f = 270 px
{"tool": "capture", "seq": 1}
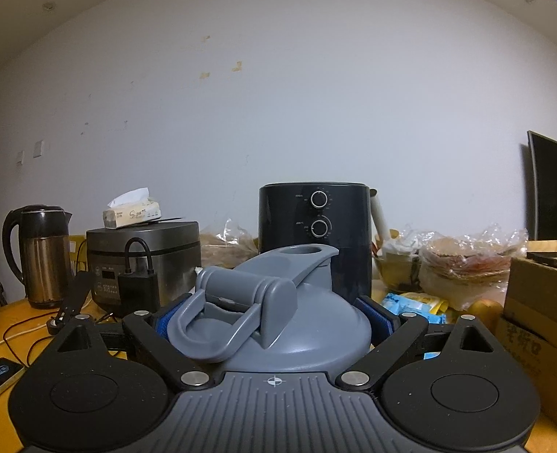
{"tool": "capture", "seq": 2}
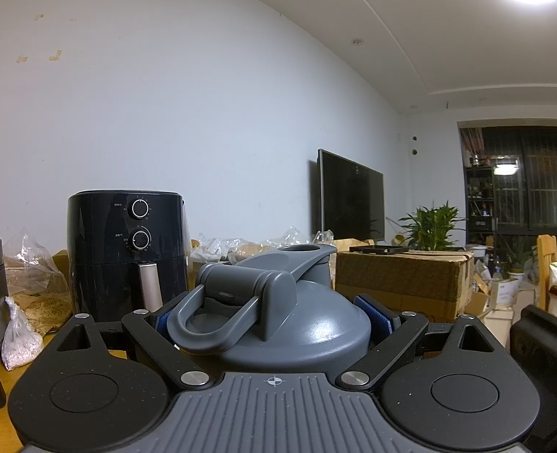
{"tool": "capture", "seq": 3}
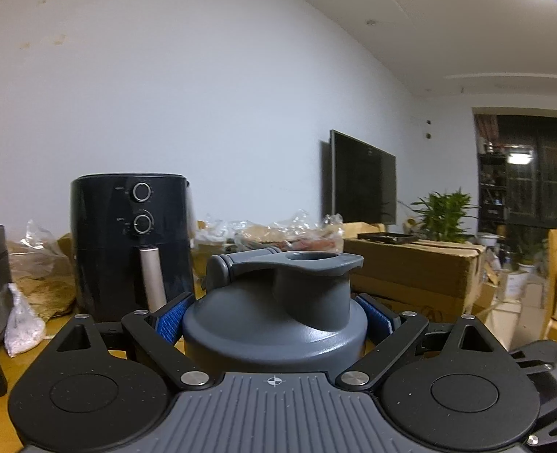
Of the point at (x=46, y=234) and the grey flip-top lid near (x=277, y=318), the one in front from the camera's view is the grey flip-top lid near (x=277, y=318).
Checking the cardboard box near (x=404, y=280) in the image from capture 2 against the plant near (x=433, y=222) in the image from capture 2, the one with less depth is the cardboard box.
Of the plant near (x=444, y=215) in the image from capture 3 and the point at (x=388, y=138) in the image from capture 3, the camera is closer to the plant near (x=444, y=215) in the image from capture 3.
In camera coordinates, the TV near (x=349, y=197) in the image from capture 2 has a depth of 70.4 in.
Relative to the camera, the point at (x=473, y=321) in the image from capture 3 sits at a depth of 3.2 in.
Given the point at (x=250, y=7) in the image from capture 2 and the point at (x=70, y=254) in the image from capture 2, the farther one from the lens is the point at (x=250, y=7) in the image from capture 2.
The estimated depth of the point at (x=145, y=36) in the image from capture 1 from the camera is 39.3 in.
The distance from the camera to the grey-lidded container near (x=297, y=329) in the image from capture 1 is 3.6 in.
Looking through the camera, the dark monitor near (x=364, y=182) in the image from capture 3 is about 68.7 in away.
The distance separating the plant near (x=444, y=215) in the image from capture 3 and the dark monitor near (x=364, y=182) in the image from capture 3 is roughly 25.1 in.
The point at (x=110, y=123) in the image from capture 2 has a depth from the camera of 30.6 in.
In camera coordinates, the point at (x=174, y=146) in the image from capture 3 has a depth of 36.7 in.
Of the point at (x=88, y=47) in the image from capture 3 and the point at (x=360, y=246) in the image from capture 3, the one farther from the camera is the point at (x=88, y=47) in the image from capture 3.
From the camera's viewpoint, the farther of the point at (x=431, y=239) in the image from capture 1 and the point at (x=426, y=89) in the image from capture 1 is the point at (x=426, y=89) in the image from capture 1.
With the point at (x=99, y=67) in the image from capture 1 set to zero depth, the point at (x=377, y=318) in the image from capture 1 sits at -35.7 in.
